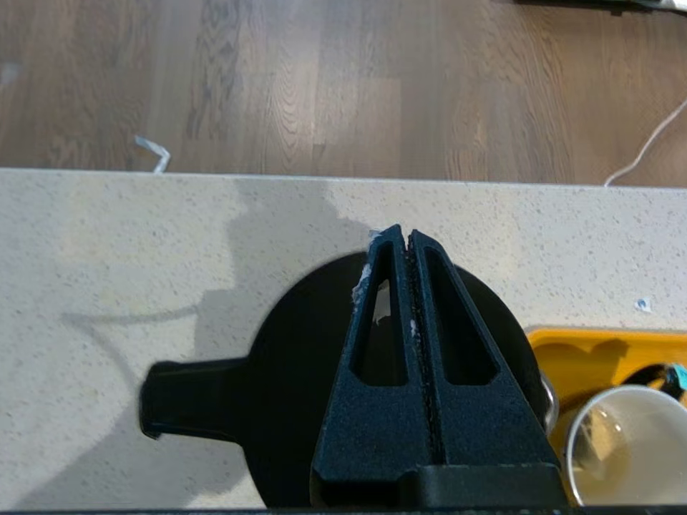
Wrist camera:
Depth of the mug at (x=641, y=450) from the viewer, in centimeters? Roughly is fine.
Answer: 30 centimeters.
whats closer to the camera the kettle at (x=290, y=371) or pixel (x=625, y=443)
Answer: The kettle at (x=290, y=371).
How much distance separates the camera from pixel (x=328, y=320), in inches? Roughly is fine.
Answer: 8 inches.
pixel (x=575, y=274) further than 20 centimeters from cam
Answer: Yes.
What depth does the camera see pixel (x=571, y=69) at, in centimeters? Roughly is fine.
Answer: 131 centimeters.
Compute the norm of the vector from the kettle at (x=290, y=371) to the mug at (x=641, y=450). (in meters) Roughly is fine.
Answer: 0.26 meters.
